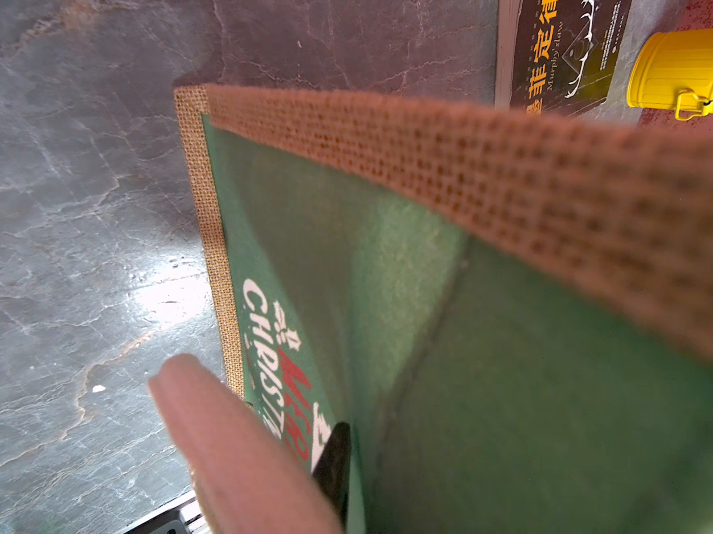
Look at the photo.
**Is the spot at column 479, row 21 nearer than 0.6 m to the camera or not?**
Yes.

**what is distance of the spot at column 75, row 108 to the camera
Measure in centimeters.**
16 cm.

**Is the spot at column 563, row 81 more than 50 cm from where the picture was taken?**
No.

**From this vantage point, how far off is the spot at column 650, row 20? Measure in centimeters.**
38 cm.

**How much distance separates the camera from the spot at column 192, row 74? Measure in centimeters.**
18 cm.

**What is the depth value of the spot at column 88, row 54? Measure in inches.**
6 in.

